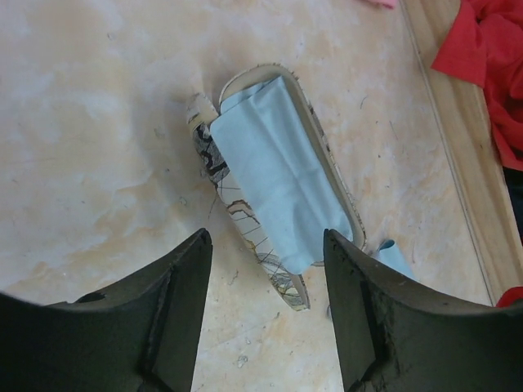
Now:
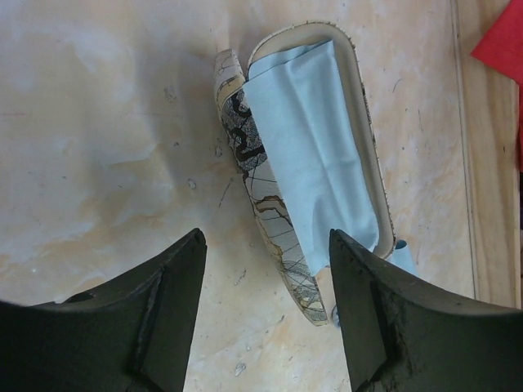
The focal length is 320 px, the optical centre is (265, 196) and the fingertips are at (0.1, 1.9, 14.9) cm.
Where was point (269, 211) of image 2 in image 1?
[239, 213]
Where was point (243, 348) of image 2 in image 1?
[243, 341]
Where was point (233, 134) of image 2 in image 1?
[202, 156]
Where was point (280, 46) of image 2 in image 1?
[243, 86]
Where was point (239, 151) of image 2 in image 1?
[208, 168]
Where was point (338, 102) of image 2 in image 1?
[295, 123]
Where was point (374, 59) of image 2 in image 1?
[337, 83]
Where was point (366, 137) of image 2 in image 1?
[323, 148]
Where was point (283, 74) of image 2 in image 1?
[249, 107]
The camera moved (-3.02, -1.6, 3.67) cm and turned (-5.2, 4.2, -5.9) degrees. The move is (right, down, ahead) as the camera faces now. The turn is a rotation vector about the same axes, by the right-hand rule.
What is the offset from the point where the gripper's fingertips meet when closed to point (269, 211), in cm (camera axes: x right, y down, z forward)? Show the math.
Same point in image 1: (239, 213)
Lens distortion: small
With the camera's turn undone = (239, 213) rotated by (5.2, -4.2, 5.9) degrees = (215, 180)
Shift in x = 215 − 269 = -54 px
Pixels from centre = 215 − 265 = -50 px
Depth = (focal length × move right − pixels from centre × move ahead) ÷ shift = (320 × (-3.02) − (-50) × 3.67) ÷ (-54) = (-966.4 − (-183.5)) ÷ (-54) = -782.9 ÷ (-54) = 14.5 cm
Right of the camera = (x − centre x) × depth ÷ focal length = (269 − 265) × 14.5 ÷ 320 = 0.2 cm
Down from the camera = (y − centre y) × depth ÷ focal length = (211 − 196) × 14.5 ÷ 320 = 0.7 cm
Offset = (right, down, depth) − fingertips = (0.2, 0.7, 14.5) − (0.1, 1.9, 14.9) = (0.1, -1.2, -0.4) cm
Between the fingers? maybe
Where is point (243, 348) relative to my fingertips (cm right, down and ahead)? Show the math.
Same point in image 1: (243, 341)
Lens distortion: small
With the camera's turn undone = (243, 341) rotated by (5.2, -4.2, 5.9) degrees = (208, 304)
Shift in y = 304 − 348 = -44 px
Pixels from centre = 304 − 196 = 108 px
Depth = (focal length × move down − pixels from centre × move ahead) ÷ shift = (320 × (-1.6) − 108 × 3.67) ÷ (-44) = (-512 − 396.36) ÷ (-44) = -908.36 ÷ (-44) = 20.6 cm
Right of the camera = (x − centre x) × depth ÷ focal length = (243 − 265) × 20.6 ÷ 320 = -1.4 cm
Down from the camera = (y − centre y) × depth ÷ focal length = (348 − 196) × 20.6 ÷ 320 = 9.8 cm
Offset = (right, down, depth) − fingertips = (-1.4, 9.8, 20.6) − (0.1, 1.9, 14.9) = (-1.5, 7.9, 5.7) cm
Between the fingers? no
